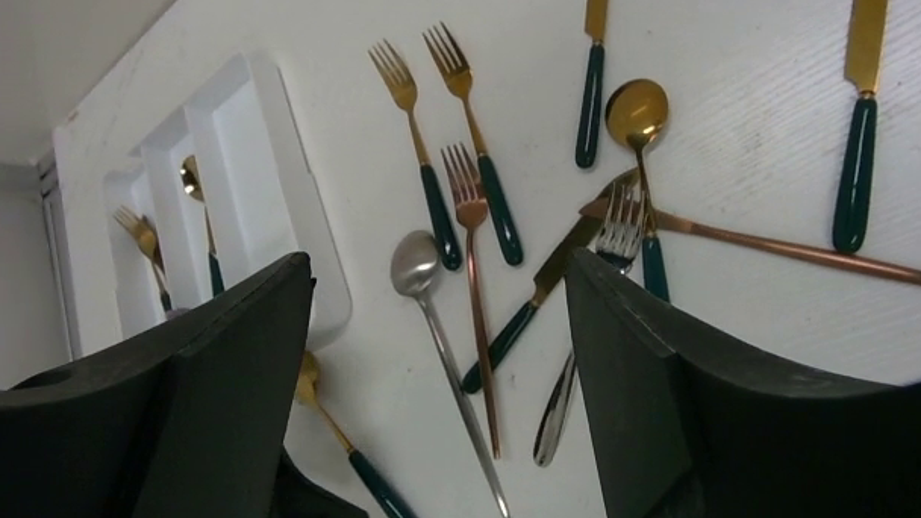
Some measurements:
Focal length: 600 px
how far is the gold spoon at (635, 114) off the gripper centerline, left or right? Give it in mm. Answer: Close to 117 mm to the right.
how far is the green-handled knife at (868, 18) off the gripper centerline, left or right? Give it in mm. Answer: Close to 226 mm to the right.
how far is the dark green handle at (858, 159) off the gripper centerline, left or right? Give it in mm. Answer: Close to 215 mm to the right.
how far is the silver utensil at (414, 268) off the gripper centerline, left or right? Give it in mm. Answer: Close to 27 mm to the left.
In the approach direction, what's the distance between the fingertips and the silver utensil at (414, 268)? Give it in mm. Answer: 161 mm from the fingertips.
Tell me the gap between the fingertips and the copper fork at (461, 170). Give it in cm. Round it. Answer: Close to 30 cm.
